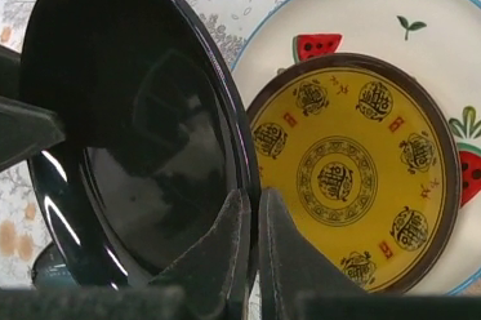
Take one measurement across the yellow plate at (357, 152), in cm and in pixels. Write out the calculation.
True size ≈ 14.3 cm
Edges: (288, 68), (438, 254)
Size in the image = √((438 - 288)² + (254 - 68)²) = 239 px
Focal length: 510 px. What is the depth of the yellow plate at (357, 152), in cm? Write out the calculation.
Distance from the camera = focal length × true size / size in the image = 510 × 14.3 / 239 = 30.5 cm
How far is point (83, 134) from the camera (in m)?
0.23
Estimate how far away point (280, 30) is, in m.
0.34
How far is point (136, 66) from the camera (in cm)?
19.3
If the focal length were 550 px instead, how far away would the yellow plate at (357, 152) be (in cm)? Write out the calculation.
Distance from the camera = focal length × true size / size in the image = 550 × 14.3 / 239 = 32.9 cm
